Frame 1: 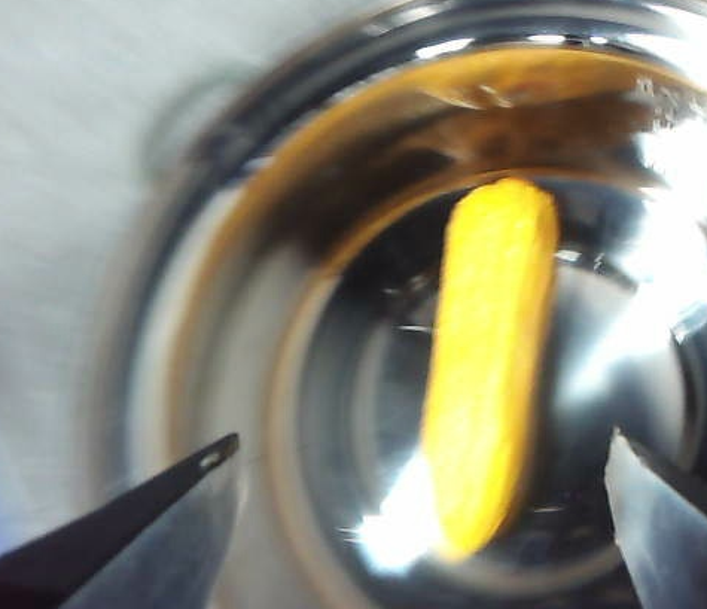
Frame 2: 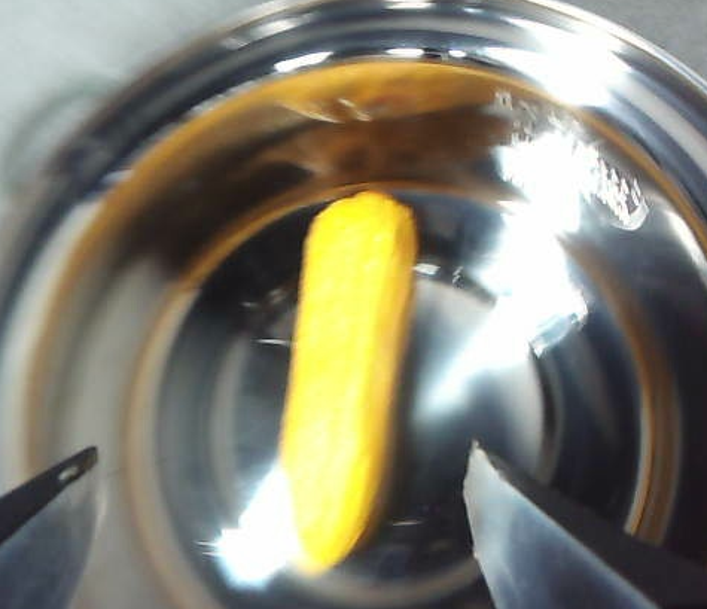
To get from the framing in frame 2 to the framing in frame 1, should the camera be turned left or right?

left

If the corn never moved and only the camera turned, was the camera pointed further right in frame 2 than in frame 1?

yes

